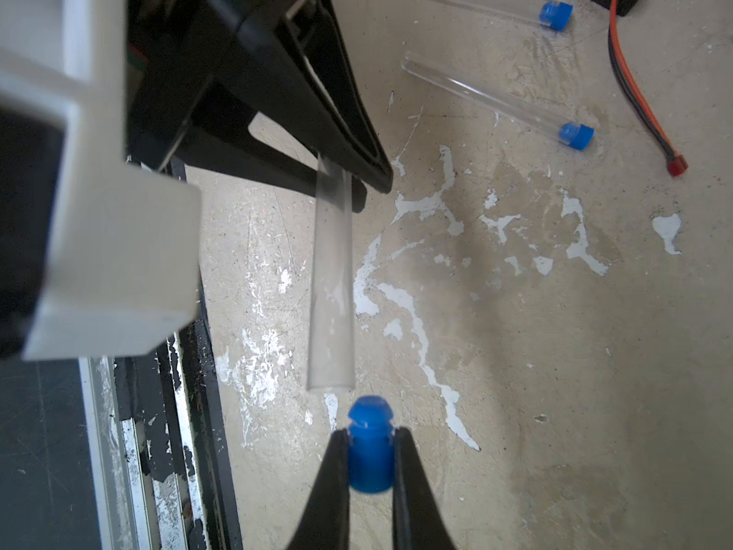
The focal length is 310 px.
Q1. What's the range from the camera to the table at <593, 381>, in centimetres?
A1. 23.7

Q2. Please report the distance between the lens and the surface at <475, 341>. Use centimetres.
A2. 24.5

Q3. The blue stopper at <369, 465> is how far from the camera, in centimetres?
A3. 8.4

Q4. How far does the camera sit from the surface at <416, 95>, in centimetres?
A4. 26.1

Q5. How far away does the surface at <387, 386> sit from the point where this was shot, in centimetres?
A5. 24.8

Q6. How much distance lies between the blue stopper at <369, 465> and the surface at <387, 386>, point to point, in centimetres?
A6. 16.8

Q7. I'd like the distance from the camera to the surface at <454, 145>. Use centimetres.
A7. 25.6

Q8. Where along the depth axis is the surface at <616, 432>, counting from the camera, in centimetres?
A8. 23.4

